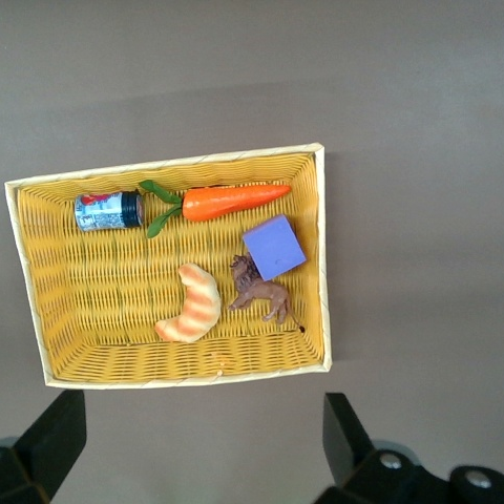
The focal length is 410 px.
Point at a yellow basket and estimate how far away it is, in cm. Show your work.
Position in the image: (172, 166)
Edge pixels: (27, 292), (325, 257)
Apparent span = sqrt((325 - 27)^2 + (292 - 257)^2) = 300 px
True span: about 38.4 cm
Depth = focal length * true span / apparent span = 410 * 38.4 / 300 = 52.5 cm
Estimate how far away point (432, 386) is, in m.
0.60
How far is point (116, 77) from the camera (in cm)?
53.1
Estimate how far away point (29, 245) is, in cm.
52.0
